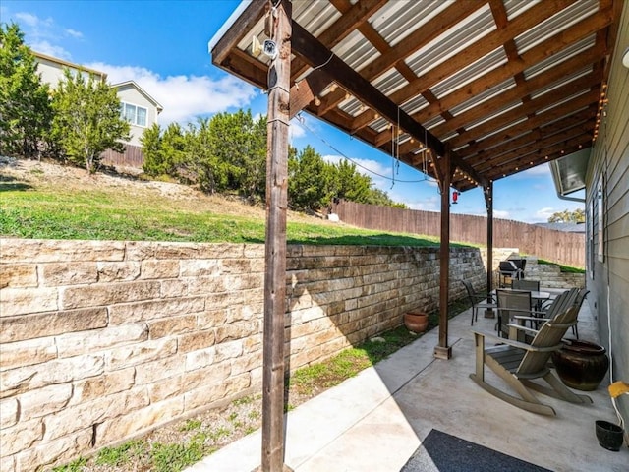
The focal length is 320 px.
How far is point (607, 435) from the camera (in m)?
2.34
